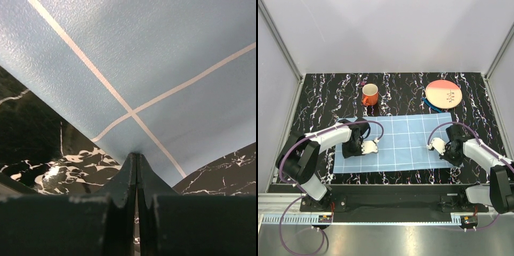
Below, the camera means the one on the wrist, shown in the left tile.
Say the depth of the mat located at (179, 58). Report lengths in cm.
It's 10.2 centimeters away.
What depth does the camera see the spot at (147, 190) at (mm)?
About 82 millimeters.
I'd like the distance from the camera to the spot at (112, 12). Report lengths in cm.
The camera is 8.7 centimeters from the spot at (112, 12).
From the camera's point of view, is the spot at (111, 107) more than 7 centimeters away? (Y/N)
Y.
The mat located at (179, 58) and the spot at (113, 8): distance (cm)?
Best guess: 3.8 centimeters.
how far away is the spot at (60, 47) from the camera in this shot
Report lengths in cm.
9.5 centimeters, roughly.
